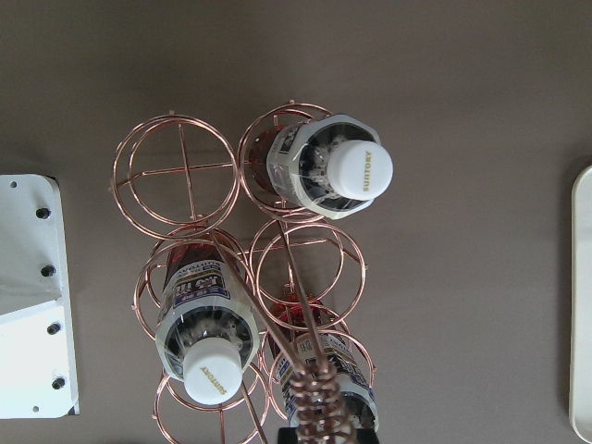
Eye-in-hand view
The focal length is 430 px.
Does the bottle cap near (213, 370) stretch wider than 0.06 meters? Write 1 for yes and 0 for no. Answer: 0
